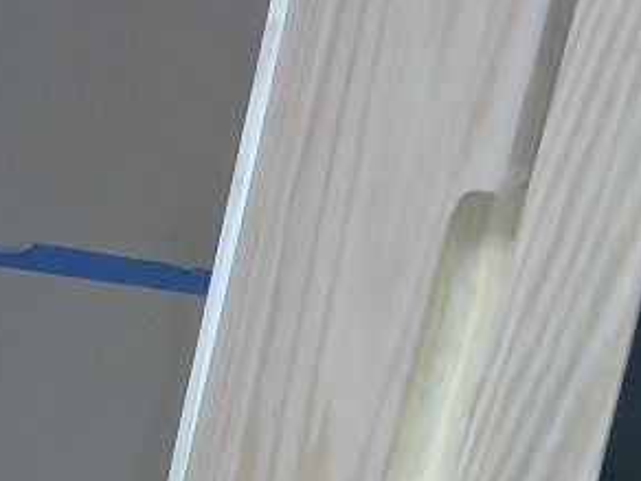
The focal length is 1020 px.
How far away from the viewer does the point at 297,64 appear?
32.1 centimetres

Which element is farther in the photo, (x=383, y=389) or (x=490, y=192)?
(x=383, y=389)

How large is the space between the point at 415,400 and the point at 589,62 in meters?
0.083

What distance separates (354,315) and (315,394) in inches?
1.06

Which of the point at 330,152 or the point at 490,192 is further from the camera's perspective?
the point at 330,152

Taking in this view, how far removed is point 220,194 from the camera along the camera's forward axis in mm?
354

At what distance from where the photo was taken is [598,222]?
0.630 ft

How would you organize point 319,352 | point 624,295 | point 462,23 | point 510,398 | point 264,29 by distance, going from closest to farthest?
point 624,295, point 510,398, point 462,23, point 319,352, point 264,29

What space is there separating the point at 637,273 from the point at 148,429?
216mm

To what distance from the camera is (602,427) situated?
18.2cm

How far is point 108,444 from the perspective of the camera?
1.141 feet

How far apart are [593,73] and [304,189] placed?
0.118 metres

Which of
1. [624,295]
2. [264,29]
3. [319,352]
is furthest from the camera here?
[264,29]

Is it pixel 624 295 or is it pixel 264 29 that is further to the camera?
pixel 264 29

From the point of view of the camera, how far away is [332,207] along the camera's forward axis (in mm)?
283

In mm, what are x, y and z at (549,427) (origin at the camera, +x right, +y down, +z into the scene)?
(44, 36, 194)

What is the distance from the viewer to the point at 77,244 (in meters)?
0.335

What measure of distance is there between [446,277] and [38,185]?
156 millimetres

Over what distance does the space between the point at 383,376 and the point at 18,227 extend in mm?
144

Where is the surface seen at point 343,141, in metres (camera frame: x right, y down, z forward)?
(0.006, -0.027, 0.284)

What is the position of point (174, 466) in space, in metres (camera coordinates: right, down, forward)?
(-0.052, 0.081, 0.357)

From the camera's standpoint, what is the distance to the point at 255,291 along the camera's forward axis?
32.1 centimetres

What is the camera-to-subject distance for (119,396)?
348 millimetres
